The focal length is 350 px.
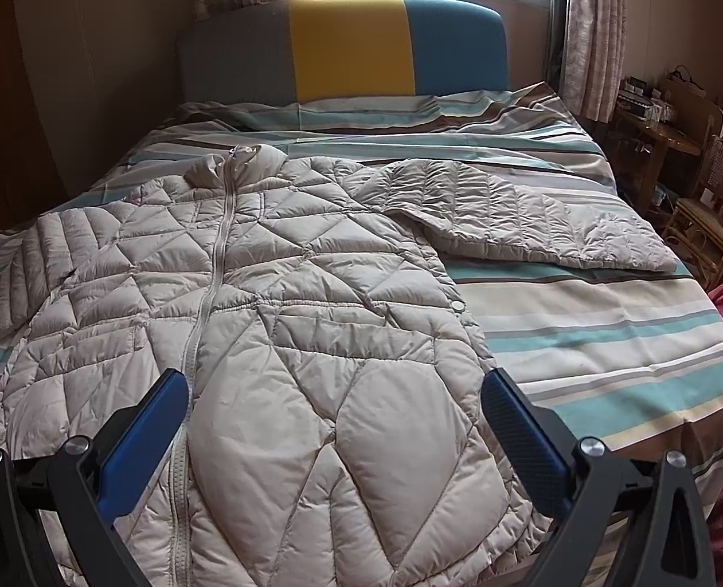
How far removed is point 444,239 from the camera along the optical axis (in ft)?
1.47

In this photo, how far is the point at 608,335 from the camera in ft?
1.15

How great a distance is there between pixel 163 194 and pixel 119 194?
0.27 metres

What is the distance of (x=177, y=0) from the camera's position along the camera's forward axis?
0.92 m

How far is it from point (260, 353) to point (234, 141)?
2.626 ft

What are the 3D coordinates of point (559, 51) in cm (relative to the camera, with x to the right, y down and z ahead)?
(95.2, -110.0, 116.7)

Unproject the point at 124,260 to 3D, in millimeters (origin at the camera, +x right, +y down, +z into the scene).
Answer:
(-311, -40, 389)

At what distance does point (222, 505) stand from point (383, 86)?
1.20 metres

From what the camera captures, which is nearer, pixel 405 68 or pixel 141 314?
pixel 141 314

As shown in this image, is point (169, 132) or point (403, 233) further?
point (169, 132)

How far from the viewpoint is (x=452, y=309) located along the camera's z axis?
36.0 centimetres

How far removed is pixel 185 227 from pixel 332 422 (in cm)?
36.9

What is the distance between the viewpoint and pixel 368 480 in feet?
0.70

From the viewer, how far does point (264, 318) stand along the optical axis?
31.8cm

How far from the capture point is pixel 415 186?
0.49 m

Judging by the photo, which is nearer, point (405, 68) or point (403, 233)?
point (403, 233)

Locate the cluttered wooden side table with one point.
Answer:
(660,132)

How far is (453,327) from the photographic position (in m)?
0.33
